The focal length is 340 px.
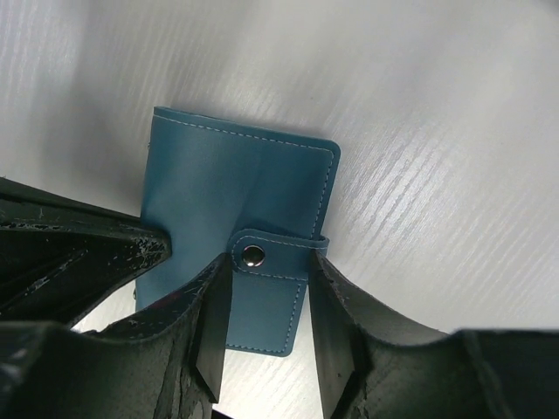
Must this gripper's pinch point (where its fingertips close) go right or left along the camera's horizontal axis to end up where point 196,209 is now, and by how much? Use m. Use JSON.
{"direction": "left", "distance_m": 0.032}

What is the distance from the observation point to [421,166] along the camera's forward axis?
0.483 feet

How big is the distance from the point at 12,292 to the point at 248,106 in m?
0.109

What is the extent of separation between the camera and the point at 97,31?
143mm

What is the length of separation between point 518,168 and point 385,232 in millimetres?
61

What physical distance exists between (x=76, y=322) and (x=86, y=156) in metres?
0.076

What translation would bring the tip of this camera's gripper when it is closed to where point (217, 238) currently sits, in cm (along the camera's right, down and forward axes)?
(-2.3, -0.9, 0.2)

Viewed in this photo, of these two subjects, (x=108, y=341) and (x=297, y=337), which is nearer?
(x=108, y=341)

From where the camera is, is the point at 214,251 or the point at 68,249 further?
the point at 214,251

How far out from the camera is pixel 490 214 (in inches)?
5.92

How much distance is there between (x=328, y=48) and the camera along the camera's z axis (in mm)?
137

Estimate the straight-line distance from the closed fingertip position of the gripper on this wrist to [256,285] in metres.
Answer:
0.016

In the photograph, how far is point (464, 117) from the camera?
0.140 m

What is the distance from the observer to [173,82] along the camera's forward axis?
14.6cm

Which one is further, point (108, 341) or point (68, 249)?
point (68, 249)

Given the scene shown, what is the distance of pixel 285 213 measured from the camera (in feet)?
0.481

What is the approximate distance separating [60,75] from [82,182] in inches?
1.91

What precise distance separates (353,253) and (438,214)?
0.137 ft

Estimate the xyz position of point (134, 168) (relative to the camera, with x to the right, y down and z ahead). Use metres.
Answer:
(-0.067, -0.020, 0.159)

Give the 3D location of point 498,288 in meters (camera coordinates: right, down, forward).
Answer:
(0.104, 0.036, 0.161)

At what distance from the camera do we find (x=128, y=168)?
0.159 meters

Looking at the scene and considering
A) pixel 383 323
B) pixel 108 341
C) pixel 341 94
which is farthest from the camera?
pixel 341 94

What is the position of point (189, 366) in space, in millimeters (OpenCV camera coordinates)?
(-19, 33, 73)

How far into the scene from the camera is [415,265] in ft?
0.528

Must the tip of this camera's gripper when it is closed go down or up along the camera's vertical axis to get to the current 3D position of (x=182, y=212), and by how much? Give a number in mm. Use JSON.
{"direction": "up", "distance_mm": 20}

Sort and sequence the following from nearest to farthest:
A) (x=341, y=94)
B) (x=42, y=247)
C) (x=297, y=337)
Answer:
(x=42, y=247), (x=341, y=94), (x=297, y=337)
